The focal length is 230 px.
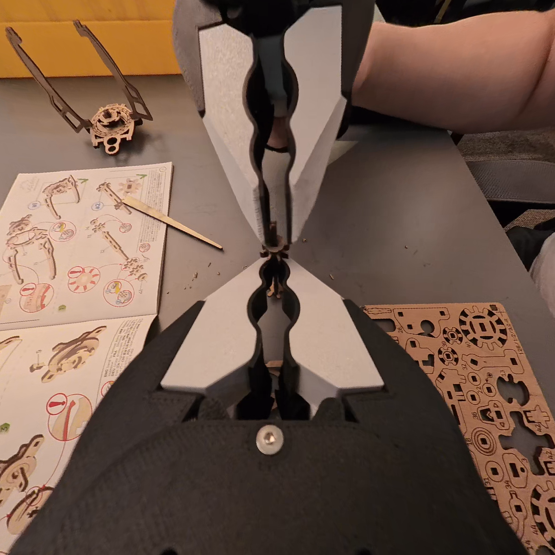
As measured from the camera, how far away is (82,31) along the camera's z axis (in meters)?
0.170

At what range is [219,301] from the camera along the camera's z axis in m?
0.095

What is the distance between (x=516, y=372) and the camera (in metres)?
0.149

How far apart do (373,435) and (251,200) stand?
9.3cm

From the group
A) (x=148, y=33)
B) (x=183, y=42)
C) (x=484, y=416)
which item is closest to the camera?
(x=183, y=42)

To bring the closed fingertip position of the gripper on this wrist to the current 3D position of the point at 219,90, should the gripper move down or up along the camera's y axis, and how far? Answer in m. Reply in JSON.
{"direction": "up", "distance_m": 0.071}

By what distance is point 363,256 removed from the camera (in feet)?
0.619

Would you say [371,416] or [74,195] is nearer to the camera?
[371,416]

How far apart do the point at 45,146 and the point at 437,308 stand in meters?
0.392

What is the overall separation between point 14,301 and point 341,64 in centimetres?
25.0

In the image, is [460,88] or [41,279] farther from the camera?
[460,88]

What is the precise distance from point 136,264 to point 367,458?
0.191 metres

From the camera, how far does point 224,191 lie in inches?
8.52

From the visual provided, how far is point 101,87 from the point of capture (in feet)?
0.938

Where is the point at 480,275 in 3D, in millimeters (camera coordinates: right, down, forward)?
(159, -1, 182)

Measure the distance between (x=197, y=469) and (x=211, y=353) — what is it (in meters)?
0.032

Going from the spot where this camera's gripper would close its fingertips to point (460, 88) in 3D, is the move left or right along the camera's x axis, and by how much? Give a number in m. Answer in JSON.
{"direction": "right", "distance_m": 0.176}

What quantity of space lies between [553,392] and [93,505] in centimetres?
23.4

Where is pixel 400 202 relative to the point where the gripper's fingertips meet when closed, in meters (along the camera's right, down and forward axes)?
(0.113, -0.055, 0.060)

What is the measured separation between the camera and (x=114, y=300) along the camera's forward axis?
0.168 meters

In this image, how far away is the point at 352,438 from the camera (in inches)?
1.97

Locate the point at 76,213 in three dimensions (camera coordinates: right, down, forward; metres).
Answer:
(-0.175, -0.056, 0.203)

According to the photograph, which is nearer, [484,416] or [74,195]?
[484,416]

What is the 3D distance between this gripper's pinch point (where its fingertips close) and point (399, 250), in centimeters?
10.8

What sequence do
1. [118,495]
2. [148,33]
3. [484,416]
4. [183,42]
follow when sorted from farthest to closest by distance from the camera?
1. [148,33]
2. [484,416]
3. [183,42]
4. [118,495]

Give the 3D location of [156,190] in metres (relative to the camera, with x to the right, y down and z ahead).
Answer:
(-0.111, -0.080, 0.215)

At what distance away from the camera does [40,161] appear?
0.229 metres
